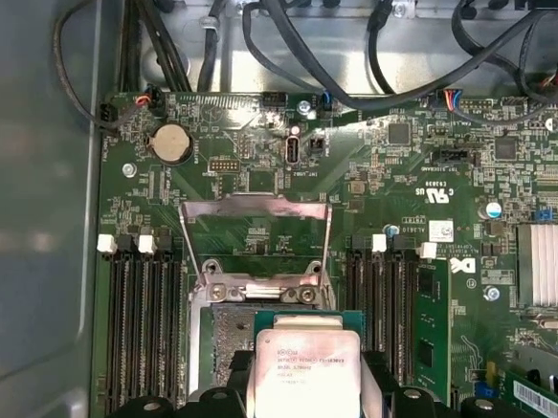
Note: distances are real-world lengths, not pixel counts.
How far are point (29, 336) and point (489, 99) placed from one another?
25.1 centimetres

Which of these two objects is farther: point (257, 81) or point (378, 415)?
point (257, 81)

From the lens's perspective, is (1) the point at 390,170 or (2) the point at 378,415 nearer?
(2) the point at 378,415

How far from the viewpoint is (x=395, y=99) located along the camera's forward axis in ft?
0.651

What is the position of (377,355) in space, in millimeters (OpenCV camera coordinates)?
(38, 57, 145)

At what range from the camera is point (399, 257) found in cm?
18.8

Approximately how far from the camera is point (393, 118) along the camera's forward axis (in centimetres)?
20.7

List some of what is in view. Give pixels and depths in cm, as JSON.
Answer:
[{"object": "socket", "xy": [226, 334], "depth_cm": 19.5}, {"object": "cpu", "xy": [307, 381], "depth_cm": 15.0}, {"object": "cover", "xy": [255, 209], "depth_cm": 20.1}]

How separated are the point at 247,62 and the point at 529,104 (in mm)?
160

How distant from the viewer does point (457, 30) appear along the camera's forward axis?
0.647ft

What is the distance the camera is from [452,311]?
197 millimetres

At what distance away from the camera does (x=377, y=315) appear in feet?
0.638

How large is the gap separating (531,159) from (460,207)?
0.047 m

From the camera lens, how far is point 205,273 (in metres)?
0.196

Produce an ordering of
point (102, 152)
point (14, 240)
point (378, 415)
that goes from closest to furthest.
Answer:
point (378, 415)
point (14, 240)
point (102, 152)

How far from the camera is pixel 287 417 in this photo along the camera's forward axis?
0.151 m

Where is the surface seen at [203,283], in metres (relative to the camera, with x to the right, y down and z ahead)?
(-0.038, 0.037, 0.189)

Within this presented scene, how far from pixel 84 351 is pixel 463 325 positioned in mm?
198
